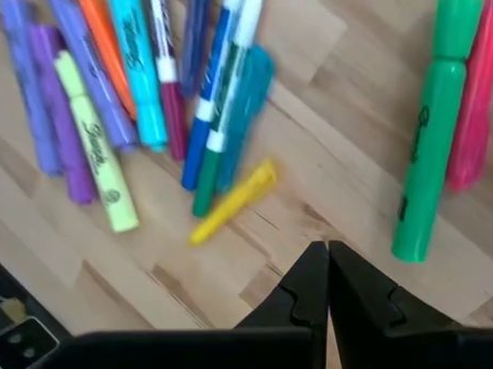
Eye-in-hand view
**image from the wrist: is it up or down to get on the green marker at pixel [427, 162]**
up

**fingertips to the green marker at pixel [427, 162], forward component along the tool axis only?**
0.056 meters

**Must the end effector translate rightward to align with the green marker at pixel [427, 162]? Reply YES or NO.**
YES

